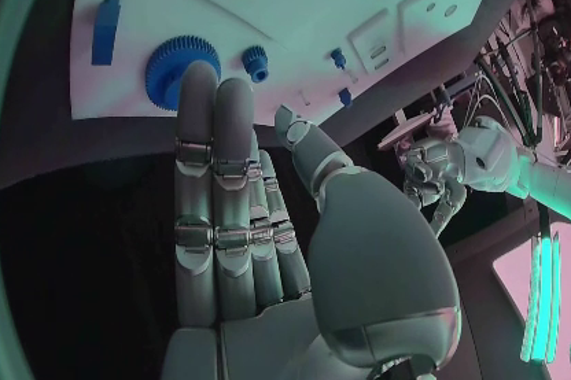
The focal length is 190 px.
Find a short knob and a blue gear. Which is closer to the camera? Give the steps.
Short knob: at (255, 63), depth ≈ 14.1 cm
Blue gear: at (180, 69), depth ≈ 10.1 cm
Comparison: 10.1 < 14.1
Closer: blue gear
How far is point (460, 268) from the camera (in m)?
1.926
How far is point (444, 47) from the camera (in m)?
0.291
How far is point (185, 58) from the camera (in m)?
0.100
